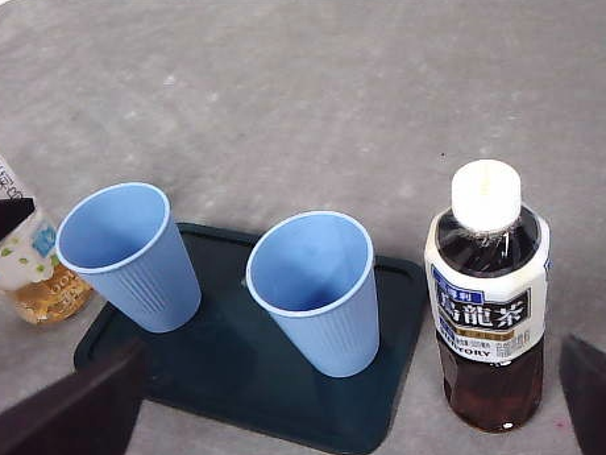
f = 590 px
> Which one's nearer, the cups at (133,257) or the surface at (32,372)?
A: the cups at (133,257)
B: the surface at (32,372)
A
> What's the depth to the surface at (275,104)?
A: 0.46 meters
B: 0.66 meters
B
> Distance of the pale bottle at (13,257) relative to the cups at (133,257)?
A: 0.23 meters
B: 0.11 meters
B
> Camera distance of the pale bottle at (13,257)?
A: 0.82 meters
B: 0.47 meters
B
